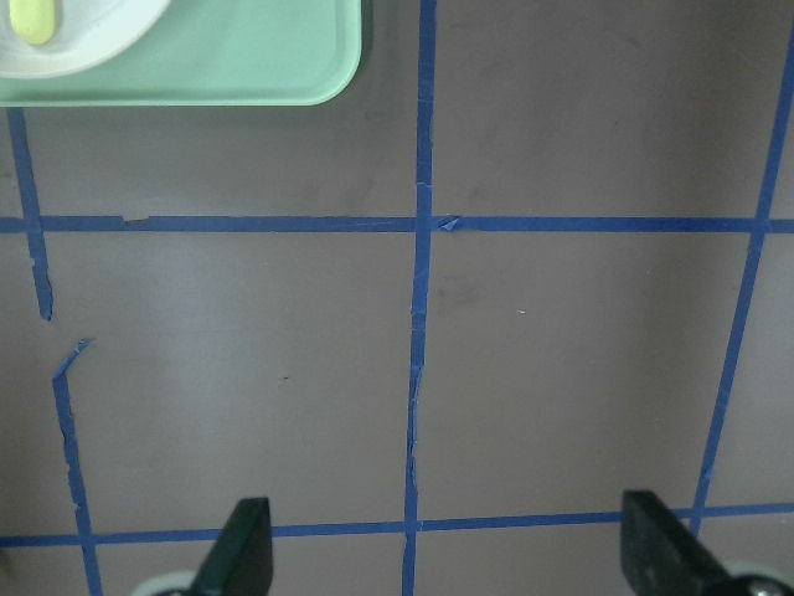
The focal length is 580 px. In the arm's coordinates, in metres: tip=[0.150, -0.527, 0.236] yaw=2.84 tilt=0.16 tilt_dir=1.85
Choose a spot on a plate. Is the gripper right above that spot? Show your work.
Plate: at (94, 30)
Where the gripper would land: (387, 302)
Gap right in the picture ≈ -0.161 m
Gap up in the picture ≈ 0.169 m
Picture right, in the arm's axes = (cos(yaw), sin(yaw)) = (cos(2.84), sin(2.84)) = (-0.955, 0.297)
Picture up, in the arm's axes = (-sin(yaw), cos(yaw)) = (-0.297, -0.955)
Move = gap right · picture right + gap up · picture up = -0.161 · (-0.955, 0.297) + 0.169 · (-0.297, -0.955) = (0.104, -0.209) m
New position = tip + move = (0.150, -0.527) + (0.104, -0.209) = (0.254, -0.736) m
Length of the move = √(0.104² + (-0.209)²) = 0.233 m
Lined up (within 0.02 m)? 0.233 ≥ 0.02, so no
